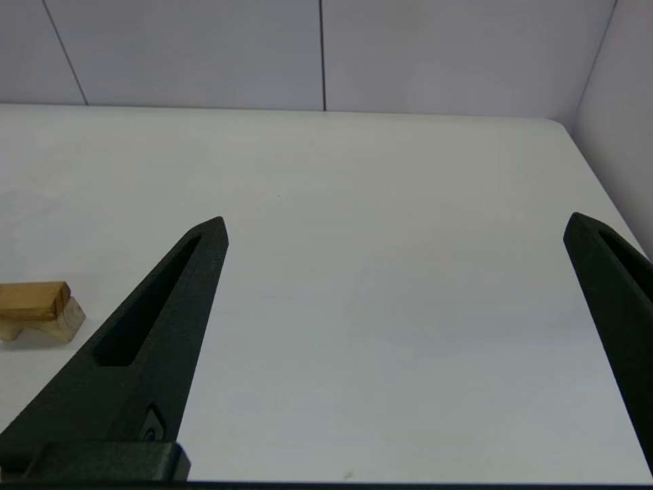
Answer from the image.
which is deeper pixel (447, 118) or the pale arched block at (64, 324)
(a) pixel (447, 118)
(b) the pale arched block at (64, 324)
(a) pixel (447, 118)

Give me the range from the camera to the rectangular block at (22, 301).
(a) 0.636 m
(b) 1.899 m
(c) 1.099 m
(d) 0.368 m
(d) 0.368 m

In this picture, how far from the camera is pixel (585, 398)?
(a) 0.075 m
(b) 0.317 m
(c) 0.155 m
(b) 0.317 m

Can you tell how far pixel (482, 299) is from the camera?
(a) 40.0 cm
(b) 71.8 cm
(a) 40.0 cm

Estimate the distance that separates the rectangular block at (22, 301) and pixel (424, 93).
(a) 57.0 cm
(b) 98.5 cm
(a) 57.0 cm

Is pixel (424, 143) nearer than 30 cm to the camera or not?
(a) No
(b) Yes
(a) No

